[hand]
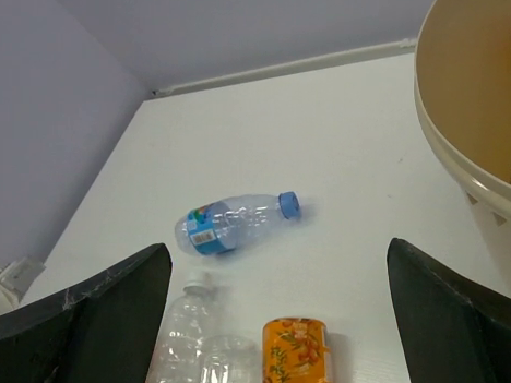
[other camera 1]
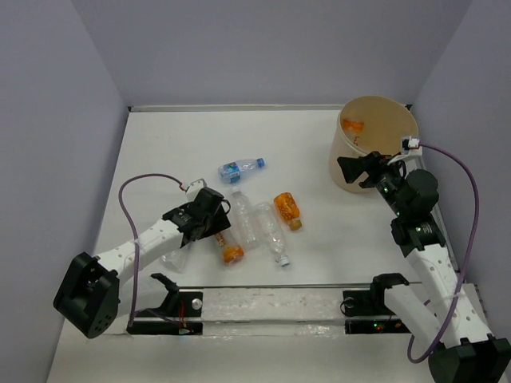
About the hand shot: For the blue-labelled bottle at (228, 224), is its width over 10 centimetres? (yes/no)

no

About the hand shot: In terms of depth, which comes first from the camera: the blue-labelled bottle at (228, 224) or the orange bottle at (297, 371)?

the orange bottle

